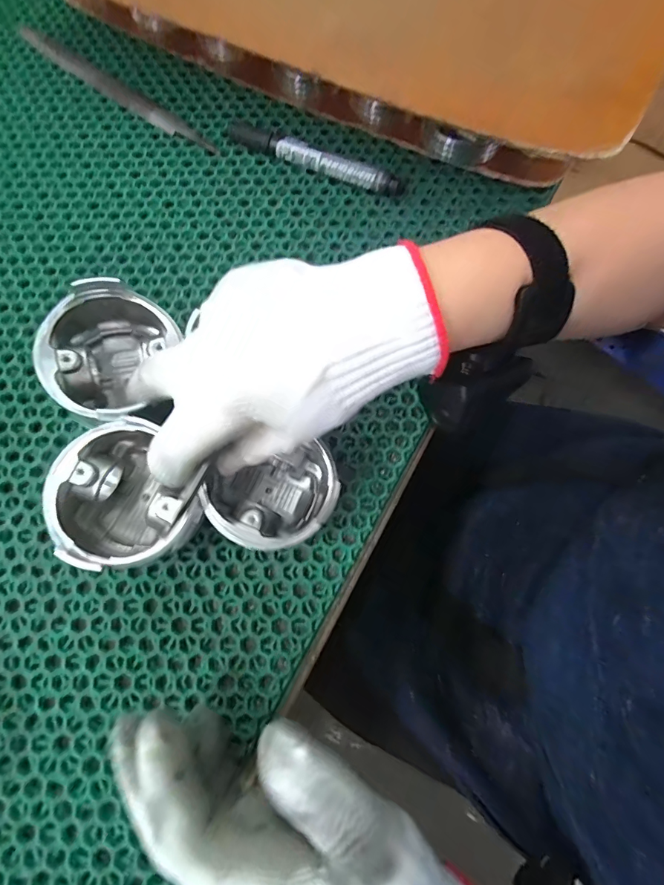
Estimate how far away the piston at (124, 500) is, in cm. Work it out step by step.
Opposite edges: (41, 502), (201, 502)
Real size across the view ≈ 8.4 cm
Size in the image = 201 − 41 = 160 px
Focal length ≈ 420 px
Distance from the camera = focal length × real size / size in the image = 420 × 8.4 / 160 = 22.1 cm
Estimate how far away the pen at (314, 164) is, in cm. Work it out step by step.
Opposite edges: (228, 128), (402, 189)
Real size across the view ≈ 14.4 cm
Size in the image = √((402 − 228)² + (189 − 128)²) = 184 px
Distance from the camera = focal length × real size / size in the image = 420 × 14.4 / 184 = 32.9 cm
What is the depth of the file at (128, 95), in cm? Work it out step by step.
Opposite edges: (18, 29), (216, 154)
Real size across the view ≈ 20.2 cm
Size in the image = √((216 − 18)² + (154 − 29)²) = 234 px
Distance from the camera = focal length × real size / size in the image = 420 × 20.2 / 234 = 36.3 cm
